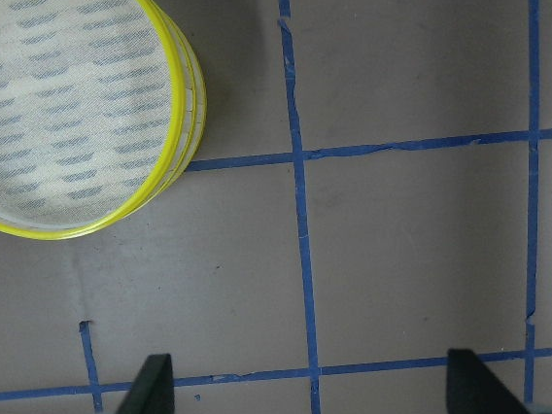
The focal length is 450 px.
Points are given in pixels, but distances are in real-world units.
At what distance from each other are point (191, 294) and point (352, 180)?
208 millimetres

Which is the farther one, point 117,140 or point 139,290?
point 139,290

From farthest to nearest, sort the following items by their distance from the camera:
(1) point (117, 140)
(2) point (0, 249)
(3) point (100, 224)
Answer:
(2) point (0, 249), (1) point (117, 140), (3) point (100, 224)

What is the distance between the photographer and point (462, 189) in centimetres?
46.1

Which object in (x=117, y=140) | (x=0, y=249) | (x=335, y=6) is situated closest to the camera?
(x=117, y=140)

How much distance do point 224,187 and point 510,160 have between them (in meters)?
0.289

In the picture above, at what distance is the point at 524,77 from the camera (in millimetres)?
439

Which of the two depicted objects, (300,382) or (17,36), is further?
(300,382)

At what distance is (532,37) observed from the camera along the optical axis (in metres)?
0.431

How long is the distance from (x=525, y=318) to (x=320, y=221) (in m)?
0.247

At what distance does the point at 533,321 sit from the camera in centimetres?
49.0

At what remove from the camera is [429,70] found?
0.438 meters

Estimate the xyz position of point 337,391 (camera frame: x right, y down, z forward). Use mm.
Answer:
(69, 205, 506)

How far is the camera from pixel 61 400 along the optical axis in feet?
1.671

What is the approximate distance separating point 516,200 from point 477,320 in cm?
13.4

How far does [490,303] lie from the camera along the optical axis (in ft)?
1.593

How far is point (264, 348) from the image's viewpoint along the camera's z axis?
0.496 meters

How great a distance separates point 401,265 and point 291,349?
15.0 cm

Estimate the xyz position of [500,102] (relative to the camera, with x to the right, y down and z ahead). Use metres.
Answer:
(0.220, -0.103, 0.444)

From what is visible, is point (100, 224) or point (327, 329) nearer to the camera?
point (100, 224)

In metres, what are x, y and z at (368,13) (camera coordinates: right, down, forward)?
(0.088, -0.184, 0.427)

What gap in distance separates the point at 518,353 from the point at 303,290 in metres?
0.247

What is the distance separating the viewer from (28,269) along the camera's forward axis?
0.478 meters
